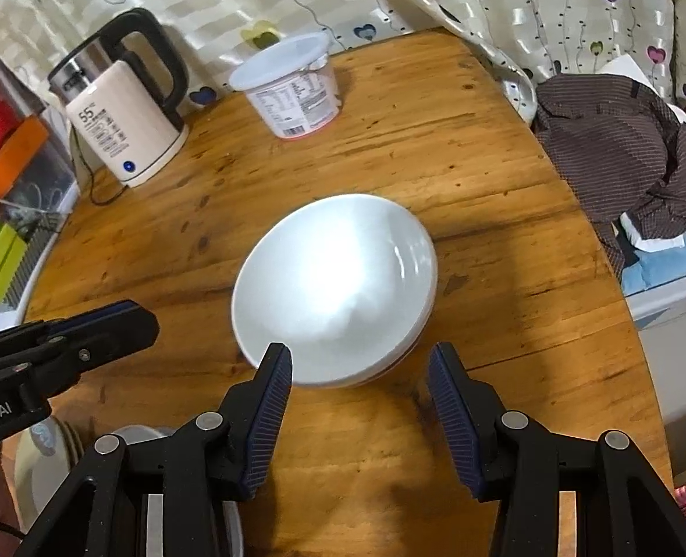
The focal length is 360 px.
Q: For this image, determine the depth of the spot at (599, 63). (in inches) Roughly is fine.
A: 20 in
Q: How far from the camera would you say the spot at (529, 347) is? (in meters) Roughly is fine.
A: 0.18 m
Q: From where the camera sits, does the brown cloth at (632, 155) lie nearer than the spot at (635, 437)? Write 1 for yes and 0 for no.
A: 0
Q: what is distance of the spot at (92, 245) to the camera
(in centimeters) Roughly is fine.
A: 44 cm
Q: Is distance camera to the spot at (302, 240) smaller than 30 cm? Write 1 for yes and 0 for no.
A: 1
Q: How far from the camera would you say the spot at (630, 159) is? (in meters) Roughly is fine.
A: 0.39 m
